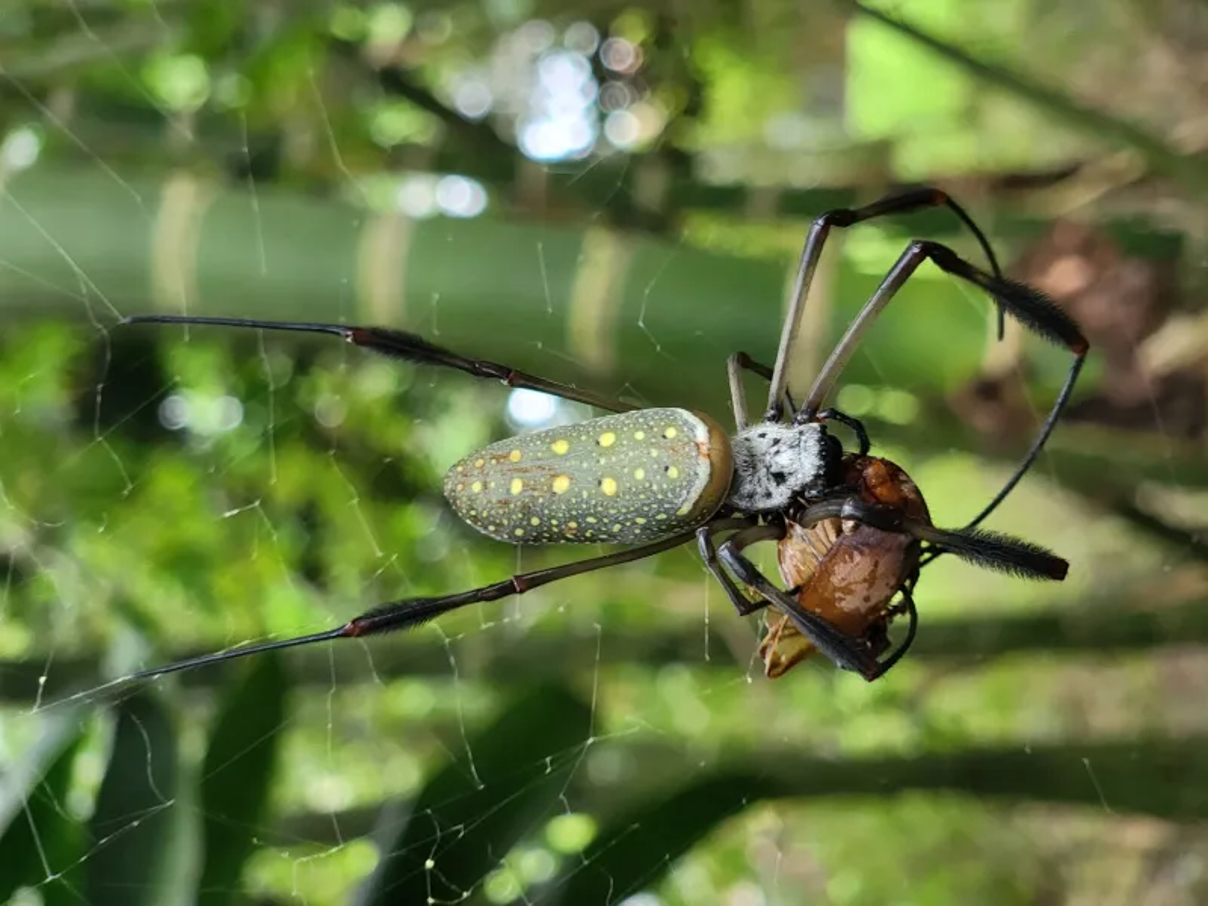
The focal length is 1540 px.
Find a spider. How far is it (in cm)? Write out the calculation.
Position in the image: (719, 474)
Endpoints: (145, 671), (1051, 429)
Span in pixels = √((1051 - 145)² + (671 - 429)²) = 938 px
Actual span ≈ 8.3 cm
Depth = focal length · actual span / span in pixels = 1540 · 8.3 / 938 = 13.6 cm
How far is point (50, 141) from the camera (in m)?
0.175
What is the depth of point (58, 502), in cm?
18.3
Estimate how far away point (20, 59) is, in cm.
17.3
